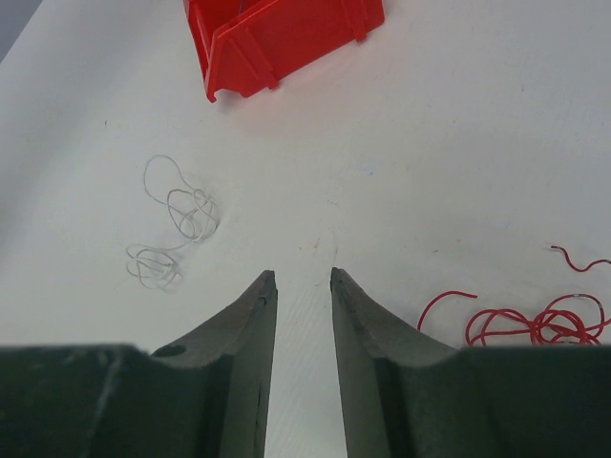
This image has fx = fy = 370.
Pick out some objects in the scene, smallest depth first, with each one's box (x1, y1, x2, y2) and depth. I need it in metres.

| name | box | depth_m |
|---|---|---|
| red string | [417, 245, 611, 346] | 0.213 |
| red plastic crate | [184, 0, 385, 102] | 0.297 |
| white string | [126, 155, 220, 289] | 0.331 |

